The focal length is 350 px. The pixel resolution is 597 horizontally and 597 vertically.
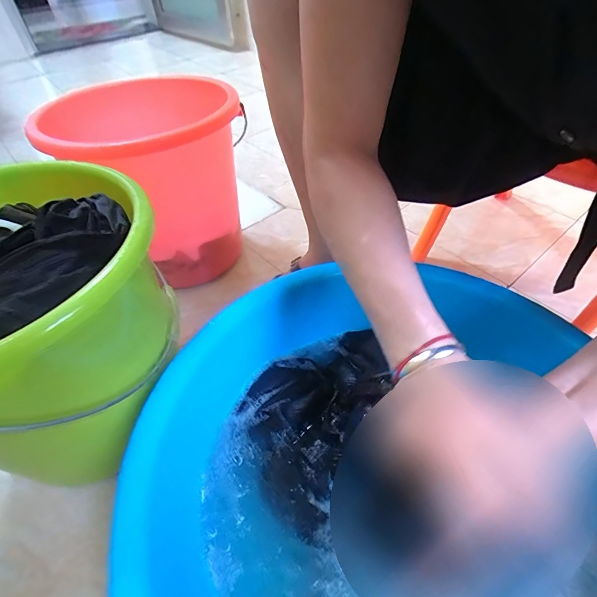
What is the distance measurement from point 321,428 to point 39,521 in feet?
1.21

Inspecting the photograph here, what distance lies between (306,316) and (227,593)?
30.7 cm

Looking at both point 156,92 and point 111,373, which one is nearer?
point 111,373

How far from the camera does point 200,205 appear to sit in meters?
0.57

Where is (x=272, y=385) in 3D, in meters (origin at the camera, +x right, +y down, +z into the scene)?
(-0.035, 0.117, 0.468)

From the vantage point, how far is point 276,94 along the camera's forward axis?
1.275 feet

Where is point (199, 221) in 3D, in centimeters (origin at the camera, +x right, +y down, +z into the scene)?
(-16.7, -13.0, 58.7)

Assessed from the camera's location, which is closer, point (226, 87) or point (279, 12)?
point (279, 12)

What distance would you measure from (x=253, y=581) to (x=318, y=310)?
30.4 centimetres

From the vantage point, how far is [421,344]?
0.892 feet

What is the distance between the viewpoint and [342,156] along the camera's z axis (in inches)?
12.03

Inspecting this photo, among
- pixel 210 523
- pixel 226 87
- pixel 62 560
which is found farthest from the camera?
pixel 226 87

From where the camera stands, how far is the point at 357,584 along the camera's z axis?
323 mm

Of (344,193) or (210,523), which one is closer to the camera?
(344,193)

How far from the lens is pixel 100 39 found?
1.95 meters

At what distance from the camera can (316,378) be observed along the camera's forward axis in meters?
0.47

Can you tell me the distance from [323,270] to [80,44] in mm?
2229

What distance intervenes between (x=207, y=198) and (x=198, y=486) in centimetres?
42.1

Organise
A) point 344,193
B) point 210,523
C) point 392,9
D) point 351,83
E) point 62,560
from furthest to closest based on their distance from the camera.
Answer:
point 62,560 → point 210,523 → point 344,193 → point 351,83 → point 392,9

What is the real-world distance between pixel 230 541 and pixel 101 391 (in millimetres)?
203

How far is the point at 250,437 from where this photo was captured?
42.1 centimetres

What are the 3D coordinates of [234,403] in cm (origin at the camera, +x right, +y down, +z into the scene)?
(-8.3, 13.5, 45.0)

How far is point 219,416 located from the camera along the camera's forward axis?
1.410 ft
